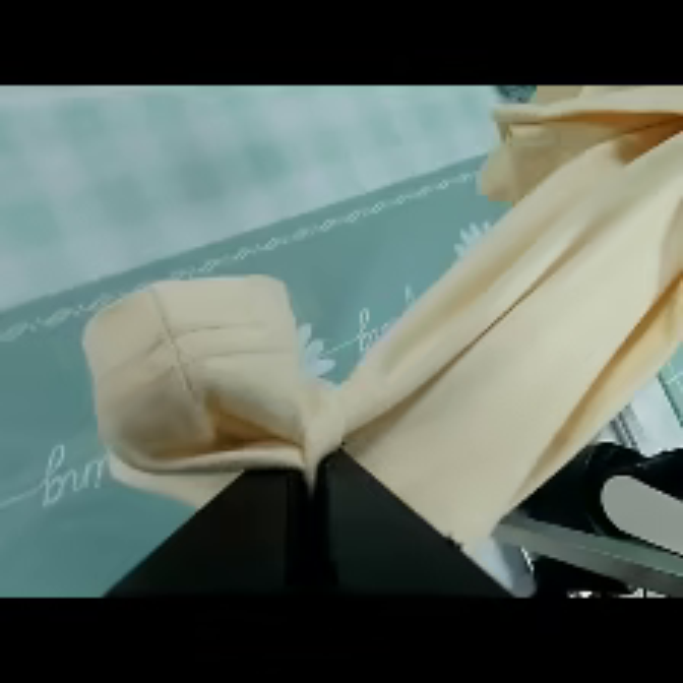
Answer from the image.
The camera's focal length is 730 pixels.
Prompt: Along the viewing direction, how far away is point 282,187?
1: 1165 mm 2: 685 mm
Response: 2

Prompt: Can you tell how far point 77,187 is from the camera?
1: 1262 mm 2: 272 mm 3: 586 mm 4: 2718 mm
Response: 3

Prompt: Between point 44,184 and point 80,330, what's the distance?
1: 199 mm 2: 74 mm 3: 121 mm
Response: 3

Prompt: what depth is point 47,474 at
1: 516 mm 2: 743 mm 3: 1542 mm 4: 1071 mm
Response: 1

Prompt: Could you estimate how far point 529,535 is from the camera?
1: 602 mm 2: 328 mm
Response: 1

Prompt: Say the depth of point 660,397.
1: 424 mm 2: 878 mm
Response: 2

Prompt: Let me check the distance from point 47,474 to point 282,187.
1: 116 mm 2: 333 mm 3: 234 mm 4: 165 mm
Response: 2

